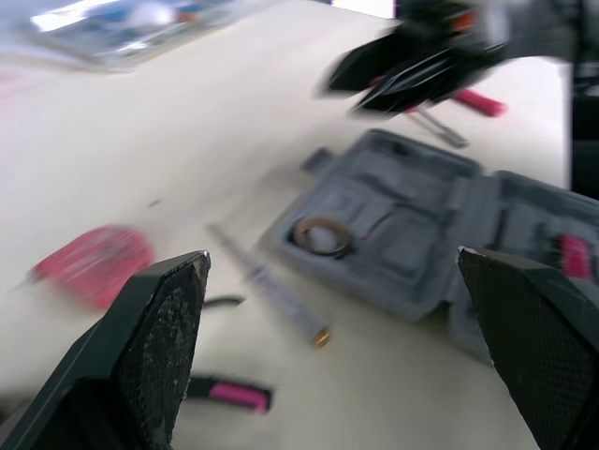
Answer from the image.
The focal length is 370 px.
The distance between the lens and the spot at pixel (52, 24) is 53 centimetres.
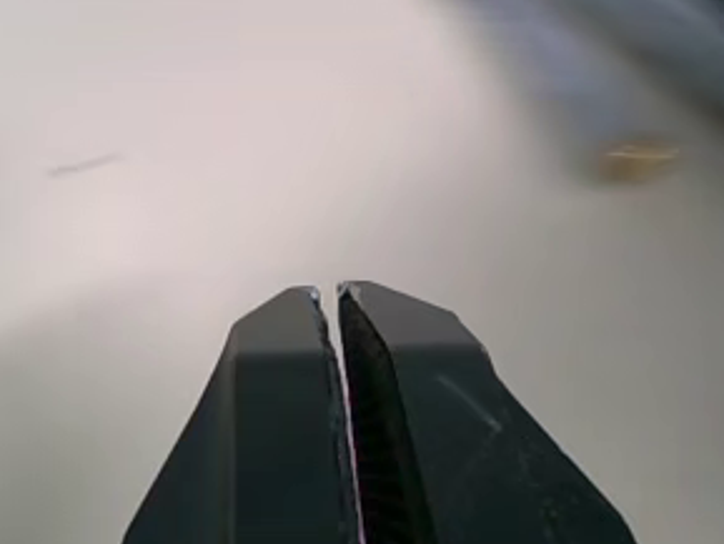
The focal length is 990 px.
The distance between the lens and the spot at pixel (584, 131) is 22 centimetres.
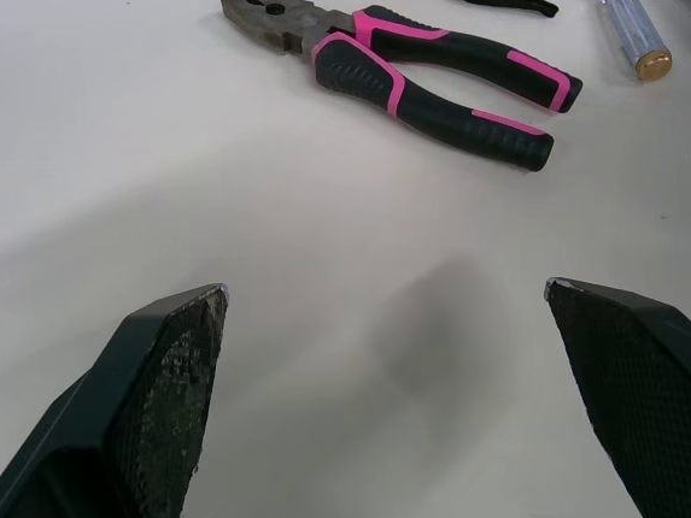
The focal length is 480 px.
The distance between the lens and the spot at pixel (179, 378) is 7 centimetres.
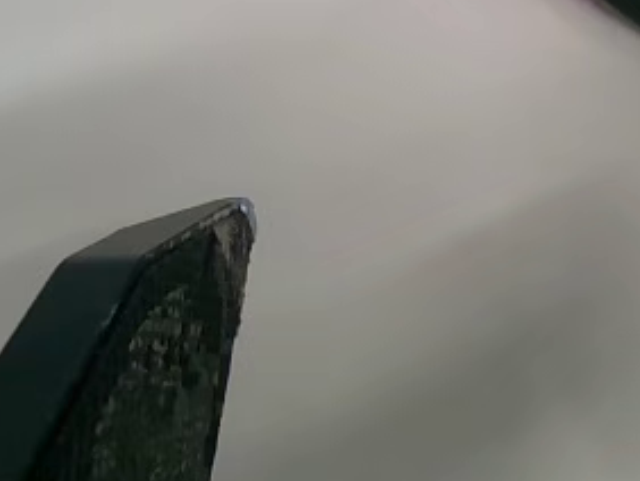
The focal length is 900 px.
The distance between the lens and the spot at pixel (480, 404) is 15 centimetres.
